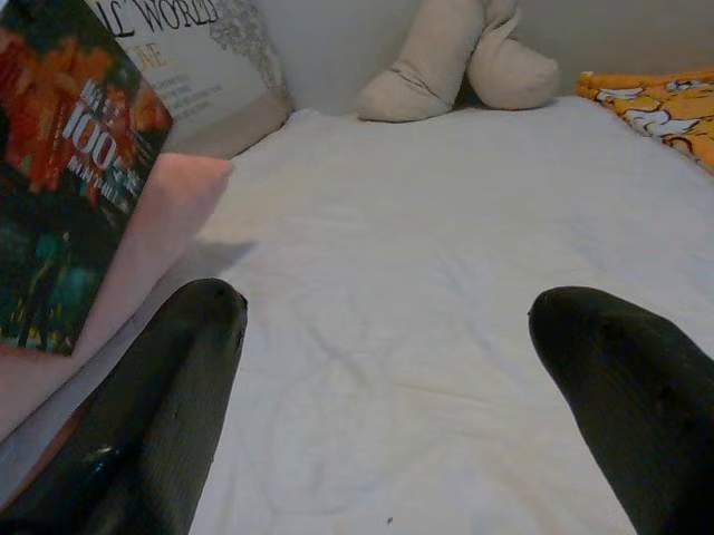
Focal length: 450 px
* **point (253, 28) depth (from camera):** 44.7 inches
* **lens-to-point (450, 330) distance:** 14.7 inches
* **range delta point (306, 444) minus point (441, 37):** -28.2 inches
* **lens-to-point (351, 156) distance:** 33.5 inches
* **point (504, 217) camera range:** 21.7 inches
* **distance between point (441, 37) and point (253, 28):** 18.6 inches
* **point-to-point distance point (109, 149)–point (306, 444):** 10.4 inches
